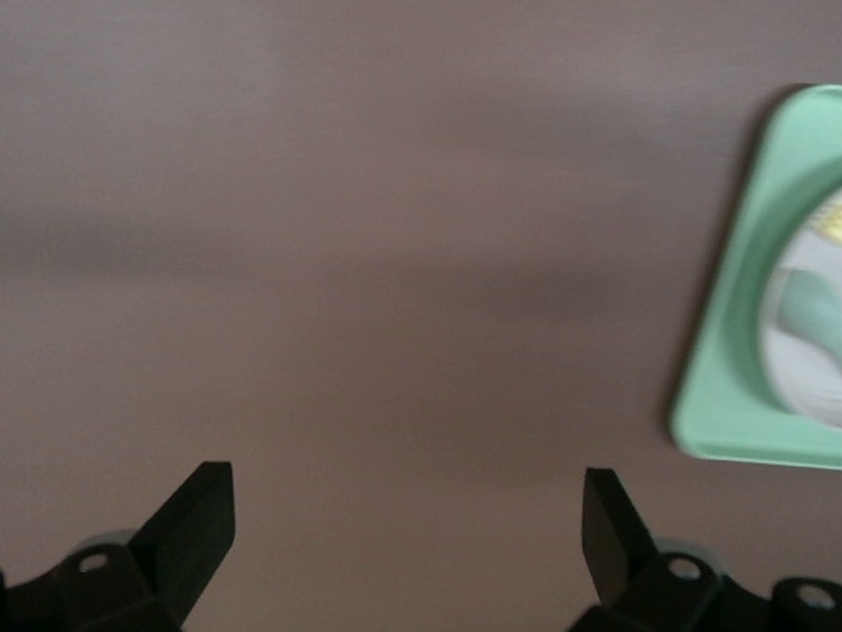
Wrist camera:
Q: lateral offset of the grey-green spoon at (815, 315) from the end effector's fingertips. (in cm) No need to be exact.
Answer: To be in line with the grey-green spoon at (815, 315), the fingertips should slide 26 centimetres to the right.
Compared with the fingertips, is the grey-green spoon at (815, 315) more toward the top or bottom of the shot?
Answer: The grey-green spoon at (815, 315) is closer to the top edge than the fingertips.
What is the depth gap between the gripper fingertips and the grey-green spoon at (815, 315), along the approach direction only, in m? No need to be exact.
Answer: The grey-green spoon at (815, 315) lies ahead of the gripper tips, along the gripper axis, by 0.24 metres.
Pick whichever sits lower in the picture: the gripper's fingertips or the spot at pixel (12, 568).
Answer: In the picture, the spot at pixel (12, 568) appears lower than the gripper's fingertips.
